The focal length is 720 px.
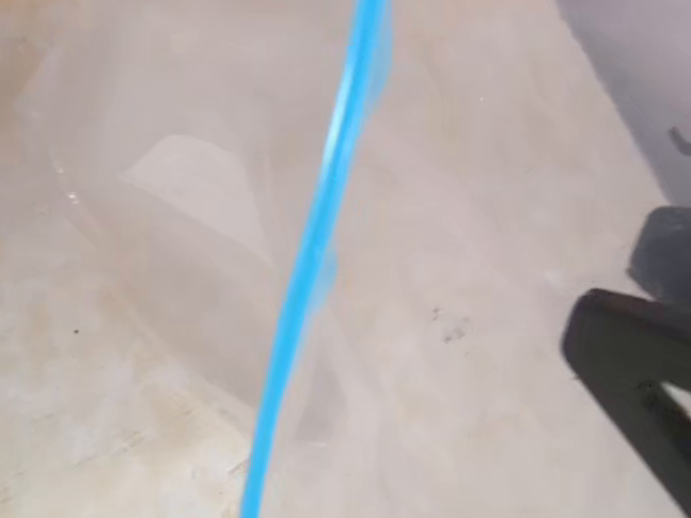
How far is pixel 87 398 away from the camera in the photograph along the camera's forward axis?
0.329 m

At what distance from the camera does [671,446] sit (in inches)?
5.10

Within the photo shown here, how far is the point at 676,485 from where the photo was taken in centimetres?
13.1

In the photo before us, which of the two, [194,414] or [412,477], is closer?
[194,414]

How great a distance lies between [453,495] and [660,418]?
1.010 ft

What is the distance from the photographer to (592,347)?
0.135 metres

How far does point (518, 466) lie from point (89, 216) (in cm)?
28.5

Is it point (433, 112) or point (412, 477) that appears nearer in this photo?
point (412, 477)

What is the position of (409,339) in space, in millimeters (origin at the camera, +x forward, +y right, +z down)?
(442, 34, 44)

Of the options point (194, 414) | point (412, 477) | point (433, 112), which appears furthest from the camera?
point (433, 112)

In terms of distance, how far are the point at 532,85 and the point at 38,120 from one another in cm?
38.3

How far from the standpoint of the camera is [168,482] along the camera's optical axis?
33.8 cm

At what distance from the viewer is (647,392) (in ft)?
0.432

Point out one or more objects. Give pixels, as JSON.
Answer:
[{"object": "zipper", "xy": [347, 96]}]

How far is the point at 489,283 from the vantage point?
49.1 centimetres

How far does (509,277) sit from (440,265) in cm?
5.7

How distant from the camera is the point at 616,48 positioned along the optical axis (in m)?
0.691

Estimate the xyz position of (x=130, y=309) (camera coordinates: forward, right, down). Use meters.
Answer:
(0.355, -0.112, 0.023)
